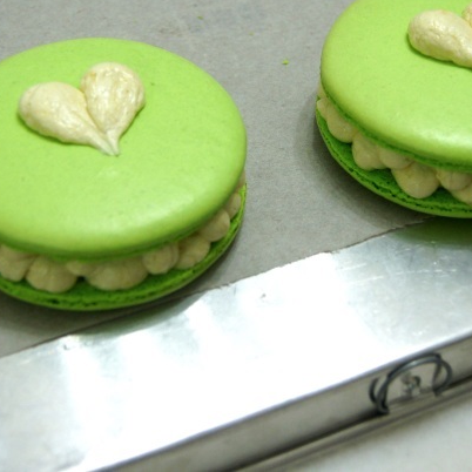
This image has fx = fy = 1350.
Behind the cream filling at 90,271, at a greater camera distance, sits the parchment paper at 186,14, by 146 mm.
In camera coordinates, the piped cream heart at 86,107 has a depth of 506 mm.
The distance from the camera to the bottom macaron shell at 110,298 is 493 mm.
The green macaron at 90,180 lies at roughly 486 mm from the camera.
